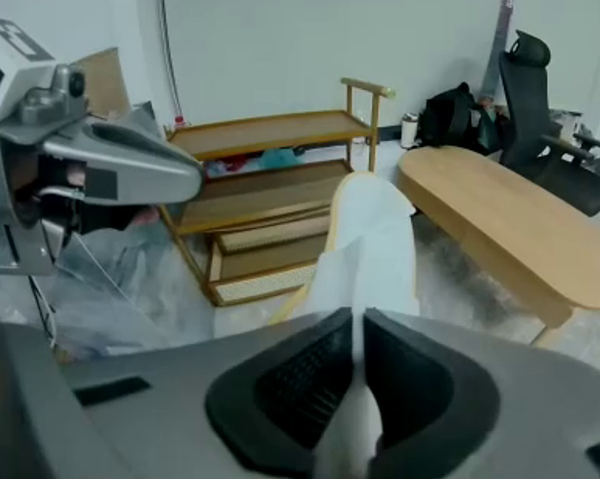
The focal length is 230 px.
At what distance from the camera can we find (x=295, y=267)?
0.931 meters

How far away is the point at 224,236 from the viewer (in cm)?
113.3

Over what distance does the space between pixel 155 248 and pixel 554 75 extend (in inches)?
112.54

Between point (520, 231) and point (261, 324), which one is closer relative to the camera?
point (520, 231)

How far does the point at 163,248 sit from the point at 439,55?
1560 millimetres

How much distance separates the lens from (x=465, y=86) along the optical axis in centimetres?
88.8

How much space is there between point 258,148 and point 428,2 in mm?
1159

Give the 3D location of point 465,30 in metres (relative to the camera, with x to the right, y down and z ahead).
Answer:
(0.887, -1.165, 0.770)

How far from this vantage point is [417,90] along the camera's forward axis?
1.009 metres

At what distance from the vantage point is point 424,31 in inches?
30.84

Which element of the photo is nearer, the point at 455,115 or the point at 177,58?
the point at 177,58

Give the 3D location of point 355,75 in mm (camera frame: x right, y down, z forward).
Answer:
(237, -775, 915)

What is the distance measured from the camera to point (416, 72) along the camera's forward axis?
0.934 meters

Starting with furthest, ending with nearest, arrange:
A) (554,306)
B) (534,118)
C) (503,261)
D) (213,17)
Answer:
(534,118) → (213,17) → (503,261) → (554,306)

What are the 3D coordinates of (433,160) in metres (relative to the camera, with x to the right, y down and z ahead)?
(0.606, -0.353, 0.914)

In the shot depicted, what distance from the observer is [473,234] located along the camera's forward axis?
2.024 feet

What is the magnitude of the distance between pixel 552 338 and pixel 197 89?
165.0 cm

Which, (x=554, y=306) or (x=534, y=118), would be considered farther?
(x=534, y=118)

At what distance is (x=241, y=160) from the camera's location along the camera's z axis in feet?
3.449

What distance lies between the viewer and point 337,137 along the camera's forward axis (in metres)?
0.624

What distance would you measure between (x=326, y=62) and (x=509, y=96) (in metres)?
0.918

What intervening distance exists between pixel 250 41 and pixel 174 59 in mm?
313

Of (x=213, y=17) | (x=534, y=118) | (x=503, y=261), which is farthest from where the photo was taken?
(x=534, y=118)
